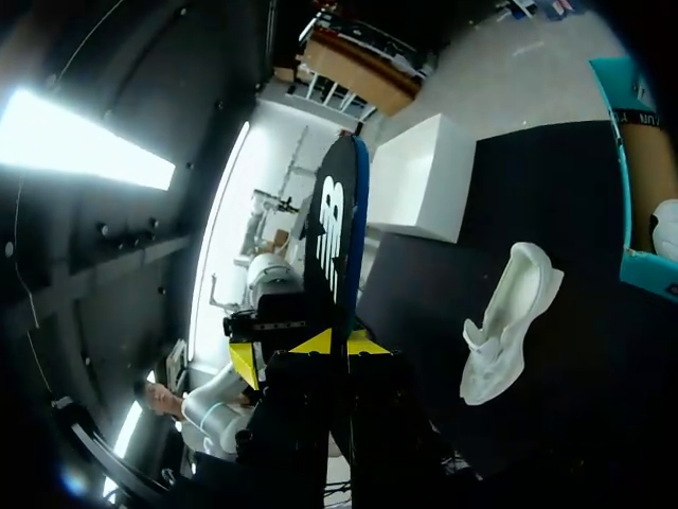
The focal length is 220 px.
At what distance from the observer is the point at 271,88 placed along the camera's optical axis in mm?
4019

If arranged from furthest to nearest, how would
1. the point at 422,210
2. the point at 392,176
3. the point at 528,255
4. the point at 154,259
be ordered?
the point at 154,259, the point at 392,176, the point at 422,210, the point at 528,255

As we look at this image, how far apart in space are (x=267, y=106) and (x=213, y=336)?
18.448 feet

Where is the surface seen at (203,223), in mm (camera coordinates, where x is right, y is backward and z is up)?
(-3066, -4345, 608)

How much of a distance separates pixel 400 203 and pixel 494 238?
9.43 inches

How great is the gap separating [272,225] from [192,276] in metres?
2.378

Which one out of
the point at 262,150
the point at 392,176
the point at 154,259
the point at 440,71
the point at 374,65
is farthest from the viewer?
the point at 262,150

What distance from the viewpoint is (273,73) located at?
380.2cm

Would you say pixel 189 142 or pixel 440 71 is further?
pixel 189 142

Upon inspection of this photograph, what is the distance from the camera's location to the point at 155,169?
1.460 meters

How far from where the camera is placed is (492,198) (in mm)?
418

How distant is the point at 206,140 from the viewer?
154.15 inches

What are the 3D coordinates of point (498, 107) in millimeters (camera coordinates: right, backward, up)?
(1243, -1170, 1125)

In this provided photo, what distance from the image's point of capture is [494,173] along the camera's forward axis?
0.421 meters

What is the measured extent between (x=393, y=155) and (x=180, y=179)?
4623 mm

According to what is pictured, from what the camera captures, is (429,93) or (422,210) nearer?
(422,210)

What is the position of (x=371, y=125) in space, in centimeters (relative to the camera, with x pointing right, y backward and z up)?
(63.1, -412.2, 258.2)

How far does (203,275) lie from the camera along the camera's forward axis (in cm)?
438.0

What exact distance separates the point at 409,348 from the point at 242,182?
4866 millimetres

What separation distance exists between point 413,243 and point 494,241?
0.967 ft

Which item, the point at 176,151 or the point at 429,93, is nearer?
the point at 429,93

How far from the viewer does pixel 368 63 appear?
2.312 meters

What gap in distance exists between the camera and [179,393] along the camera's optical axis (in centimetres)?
354.7
